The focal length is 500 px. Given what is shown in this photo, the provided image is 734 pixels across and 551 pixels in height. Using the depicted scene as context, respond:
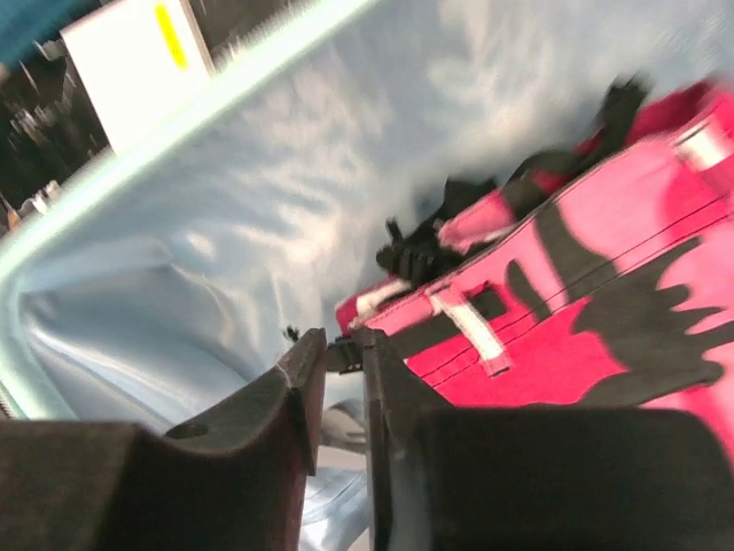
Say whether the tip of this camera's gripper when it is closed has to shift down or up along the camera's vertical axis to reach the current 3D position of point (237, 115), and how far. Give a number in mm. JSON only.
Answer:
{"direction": "up", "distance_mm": 77}

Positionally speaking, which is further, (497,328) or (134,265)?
(134,265)

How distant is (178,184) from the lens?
221 mm

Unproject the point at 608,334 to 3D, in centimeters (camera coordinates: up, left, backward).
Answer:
(-2.6, -10.5, -21.5)

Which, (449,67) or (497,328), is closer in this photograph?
(497,328)

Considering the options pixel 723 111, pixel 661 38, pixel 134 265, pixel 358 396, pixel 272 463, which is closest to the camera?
pixel 272 463

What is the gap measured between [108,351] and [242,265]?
85mm

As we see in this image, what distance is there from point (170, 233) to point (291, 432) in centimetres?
20.7

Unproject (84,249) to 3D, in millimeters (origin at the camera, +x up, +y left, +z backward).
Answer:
(12, 130, -228)

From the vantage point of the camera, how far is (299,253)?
0.29 metres

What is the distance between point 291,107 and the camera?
0.822 feet

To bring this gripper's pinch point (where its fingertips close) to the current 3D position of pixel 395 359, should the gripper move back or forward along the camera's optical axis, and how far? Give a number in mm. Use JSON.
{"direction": "back", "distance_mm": 35}

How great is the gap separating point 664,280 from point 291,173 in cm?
18.6

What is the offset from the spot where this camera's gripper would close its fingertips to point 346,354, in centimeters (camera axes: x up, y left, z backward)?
(-1.7, 0.2, -8.2)

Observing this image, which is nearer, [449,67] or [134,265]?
[449,67]

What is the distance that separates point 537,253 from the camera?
19.9cm

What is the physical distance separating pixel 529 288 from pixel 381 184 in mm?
102

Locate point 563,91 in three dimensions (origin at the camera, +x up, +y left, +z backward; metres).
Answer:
(0.088, -0.094, -0.238)

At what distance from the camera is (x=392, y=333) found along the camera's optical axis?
21.6 cm

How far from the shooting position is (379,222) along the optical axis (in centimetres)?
27.4

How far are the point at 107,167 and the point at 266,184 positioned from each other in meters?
0.10

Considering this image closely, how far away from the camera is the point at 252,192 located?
0.28 m

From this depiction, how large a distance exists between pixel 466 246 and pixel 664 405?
12.0 cm

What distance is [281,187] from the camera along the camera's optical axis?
27.5cm

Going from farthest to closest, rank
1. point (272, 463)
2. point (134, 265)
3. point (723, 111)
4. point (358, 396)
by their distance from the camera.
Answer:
point (358, 396) → point (134, 265) → point (723, 111) → point (272, 463)

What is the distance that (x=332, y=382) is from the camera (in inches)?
11.64

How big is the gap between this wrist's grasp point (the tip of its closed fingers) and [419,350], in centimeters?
7.8
